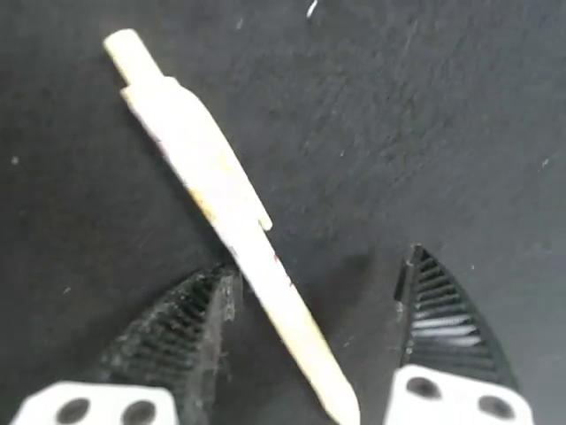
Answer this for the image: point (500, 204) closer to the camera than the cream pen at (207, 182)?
no

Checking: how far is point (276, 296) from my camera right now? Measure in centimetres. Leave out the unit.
12.7

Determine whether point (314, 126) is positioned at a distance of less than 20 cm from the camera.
yes

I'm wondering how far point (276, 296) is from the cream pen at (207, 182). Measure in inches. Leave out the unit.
1.7

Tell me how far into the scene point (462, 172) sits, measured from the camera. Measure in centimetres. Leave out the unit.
14.3

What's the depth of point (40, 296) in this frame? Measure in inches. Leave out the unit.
4.4

